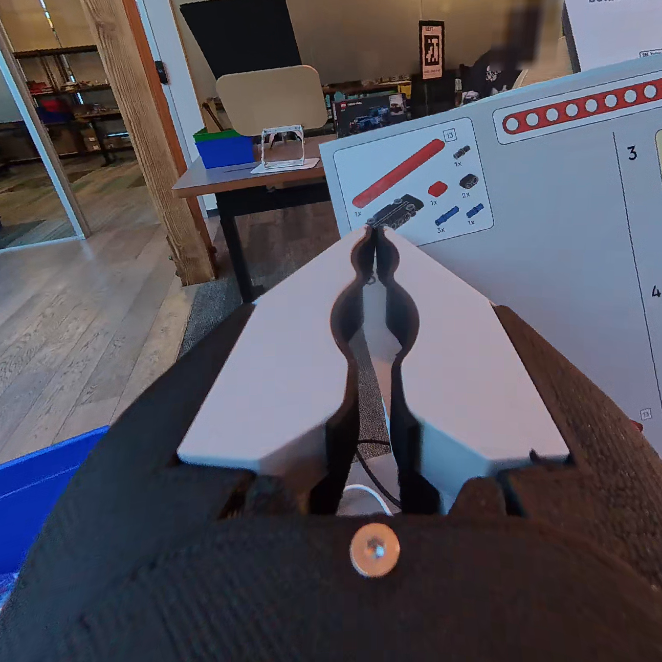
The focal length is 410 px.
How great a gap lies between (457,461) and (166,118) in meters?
2.39

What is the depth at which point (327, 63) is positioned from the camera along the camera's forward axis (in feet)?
9.91

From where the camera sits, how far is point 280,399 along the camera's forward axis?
0.08 metres

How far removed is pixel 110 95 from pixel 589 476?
579.7 centimetres

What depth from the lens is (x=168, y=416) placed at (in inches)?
3.04

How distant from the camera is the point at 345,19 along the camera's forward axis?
9.376 feet

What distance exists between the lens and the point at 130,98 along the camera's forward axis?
6.219 ft

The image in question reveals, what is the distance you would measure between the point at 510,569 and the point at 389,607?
0.58 inches

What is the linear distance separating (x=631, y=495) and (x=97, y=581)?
0.236 ft

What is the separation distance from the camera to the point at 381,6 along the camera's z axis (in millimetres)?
2827

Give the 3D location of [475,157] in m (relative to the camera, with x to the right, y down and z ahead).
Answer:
(0.056, -0.067, 0.145)

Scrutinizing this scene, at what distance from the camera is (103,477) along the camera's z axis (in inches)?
2.76

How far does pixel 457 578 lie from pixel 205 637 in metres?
0.03

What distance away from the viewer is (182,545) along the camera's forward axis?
0.06m

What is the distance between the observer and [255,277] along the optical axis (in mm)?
2433

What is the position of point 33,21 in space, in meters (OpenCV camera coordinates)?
(-2.673, -2.832, 3.667)

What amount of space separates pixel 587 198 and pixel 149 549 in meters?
0.17

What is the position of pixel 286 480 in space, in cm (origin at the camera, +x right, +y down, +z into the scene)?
(-0.6, 2.3, 7.2)
